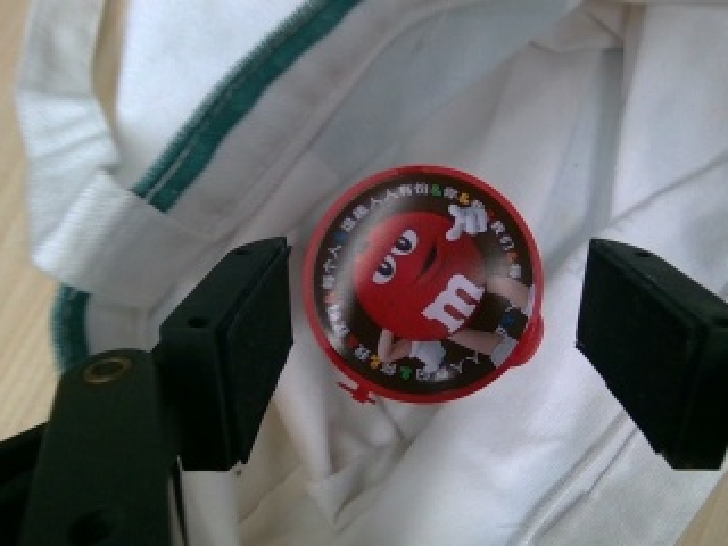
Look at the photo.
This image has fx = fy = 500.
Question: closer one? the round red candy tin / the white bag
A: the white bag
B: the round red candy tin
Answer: B

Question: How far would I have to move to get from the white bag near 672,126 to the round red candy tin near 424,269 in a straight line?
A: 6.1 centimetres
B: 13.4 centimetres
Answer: B

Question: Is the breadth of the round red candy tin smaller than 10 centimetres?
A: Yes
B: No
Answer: A

